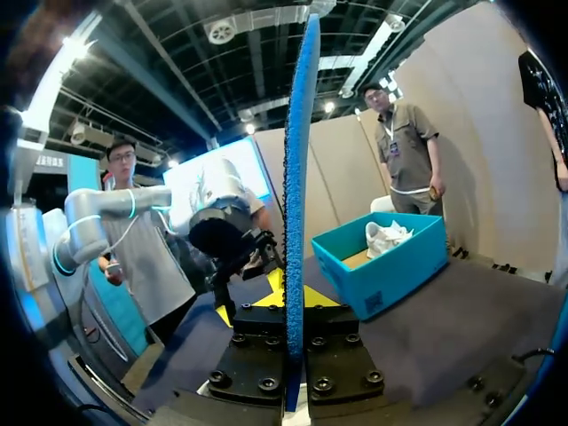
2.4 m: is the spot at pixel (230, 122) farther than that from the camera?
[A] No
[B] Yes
[B] Yes
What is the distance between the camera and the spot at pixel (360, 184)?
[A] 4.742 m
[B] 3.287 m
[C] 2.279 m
[C] 2.279 m
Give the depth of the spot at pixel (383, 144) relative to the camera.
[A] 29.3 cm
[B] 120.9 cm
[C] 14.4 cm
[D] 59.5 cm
[B] 120.9 cm
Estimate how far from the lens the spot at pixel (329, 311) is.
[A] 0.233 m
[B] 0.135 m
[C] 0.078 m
[C] 0.078 m
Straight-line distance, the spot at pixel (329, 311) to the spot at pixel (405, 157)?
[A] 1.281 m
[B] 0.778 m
[A] 1.281 m
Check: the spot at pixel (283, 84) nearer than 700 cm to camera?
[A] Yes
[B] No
[A] Yes
